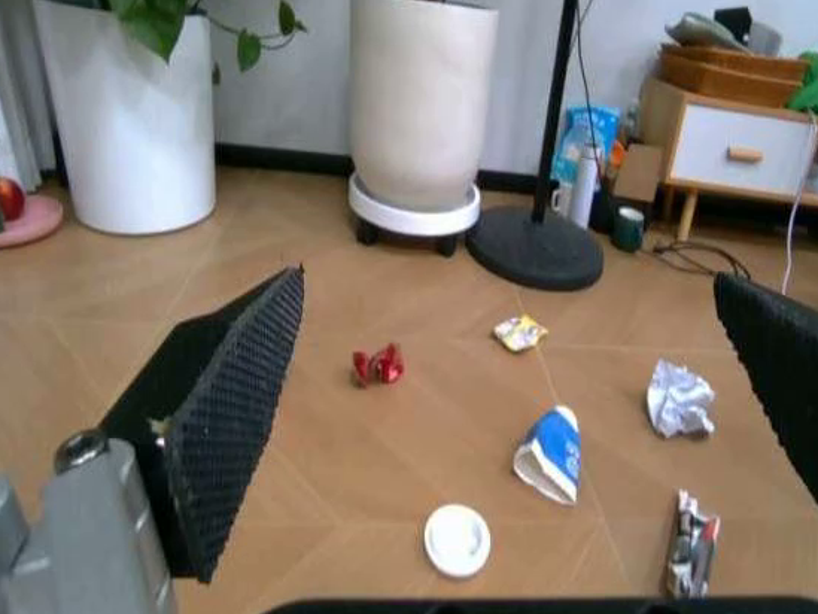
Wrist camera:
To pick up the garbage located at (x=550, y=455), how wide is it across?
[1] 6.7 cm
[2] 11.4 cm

[2] 11.4 cm

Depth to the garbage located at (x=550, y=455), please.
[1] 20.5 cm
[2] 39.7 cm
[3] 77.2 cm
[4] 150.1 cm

[3] 77.2 cm

